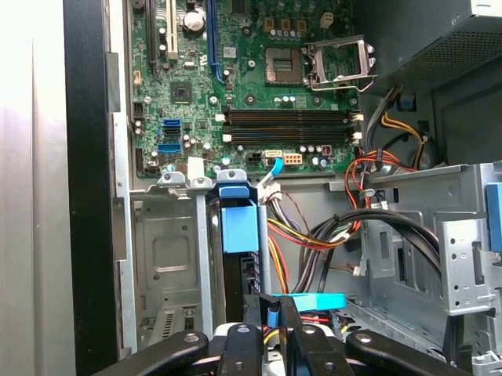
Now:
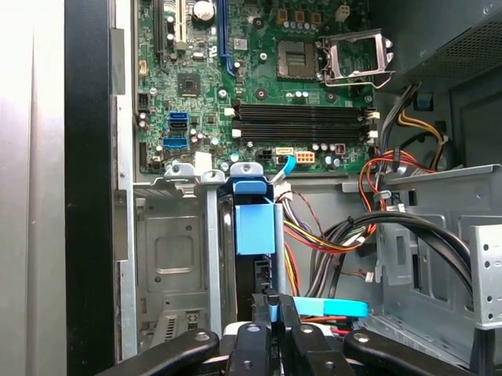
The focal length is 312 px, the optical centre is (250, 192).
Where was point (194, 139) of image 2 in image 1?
[187, 144]
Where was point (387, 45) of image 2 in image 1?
[369, 51]
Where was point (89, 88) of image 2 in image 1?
[88, 108]
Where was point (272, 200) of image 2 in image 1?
[257, 202]
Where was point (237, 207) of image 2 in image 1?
[223, 209]
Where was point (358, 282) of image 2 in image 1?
[346, 276]
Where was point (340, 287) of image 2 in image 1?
[330, 280]
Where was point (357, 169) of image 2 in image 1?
[343, 169]
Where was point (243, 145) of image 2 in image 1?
[234, 148]
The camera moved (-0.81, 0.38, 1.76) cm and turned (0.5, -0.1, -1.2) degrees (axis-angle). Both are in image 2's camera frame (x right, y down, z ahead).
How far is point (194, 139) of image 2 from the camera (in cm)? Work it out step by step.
Same point in image 1: (187, 144)
Lens distortion: small
Corrected for the turn = (187, 144) rotated by (-0.5, 0.1, 1.2) degrees = (189, 145)
Parallax in y = 145 - 139 = 6 px, too small to triangulate
Depth by eye ≈ 29.6 cm
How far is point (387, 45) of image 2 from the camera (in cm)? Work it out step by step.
Same point in image 1: (369, 51)
Lens distortion: small
Corrected for the turn = (369, 51) rotated by (-0.5, 0.1, 1.2) degrees = (372, 57)
Parallax in x = 372 - 387 = -15 px
Pixels from centre = 372 - 250 = 122 px
Depth = (focal length * move right - pixels from centre * move ahead) / parallax = (312 * (-0.81) - 122 * 1.76) / (-15) = (-252.72 - 214.72) / (-15) = -467.44 / (-15) = 31.2 cm
